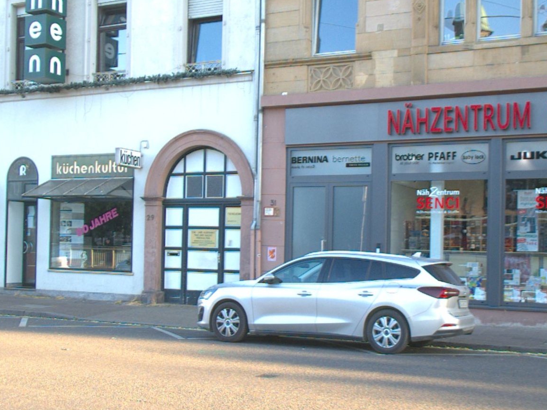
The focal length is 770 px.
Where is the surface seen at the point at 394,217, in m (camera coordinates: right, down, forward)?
(2.69, 0.26, 16.95)

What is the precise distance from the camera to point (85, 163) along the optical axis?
65.2ft

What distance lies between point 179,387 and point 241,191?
1023 cm

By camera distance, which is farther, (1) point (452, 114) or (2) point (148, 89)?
(2) point (148, 89)

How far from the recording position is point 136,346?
11464 millimetres

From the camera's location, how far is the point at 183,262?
18686 mm

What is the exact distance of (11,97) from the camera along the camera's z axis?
21190mm

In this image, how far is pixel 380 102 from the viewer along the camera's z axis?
16.2 metres

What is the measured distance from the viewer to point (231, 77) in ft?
58.9

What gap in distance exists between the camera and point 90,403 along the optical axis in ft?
23.4

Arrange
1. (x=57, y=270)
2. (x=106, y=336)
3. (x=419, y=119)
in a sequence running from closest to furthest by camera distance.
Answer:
(x=106, y=336) < (x=419, y=119) < (x=57, y=270)

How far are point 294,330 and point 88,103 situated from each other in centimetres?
1043

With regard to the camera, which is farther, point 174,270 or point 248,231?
point 174,270

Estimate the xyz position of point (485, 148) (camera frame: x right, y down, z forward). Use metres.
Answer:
(4.25, -1.08, 15.25)

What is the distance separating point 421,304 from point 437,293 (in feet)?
0.93

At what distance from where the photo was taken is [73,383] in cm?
820

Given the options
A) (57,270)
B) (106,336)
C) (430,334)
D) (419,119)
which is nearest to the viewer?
(430,334)

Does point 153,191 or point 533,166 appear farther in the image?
point 153,191

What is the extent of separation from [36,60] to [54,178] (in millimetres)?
2921

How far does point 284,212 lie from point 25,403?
410 inches

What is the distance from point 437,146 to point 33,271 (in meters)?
13.1

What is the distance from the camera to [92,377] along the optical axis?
28.3 ft

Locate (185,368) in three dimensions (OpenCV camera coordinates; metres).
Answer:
(-1.06, 1.89, 9.29)
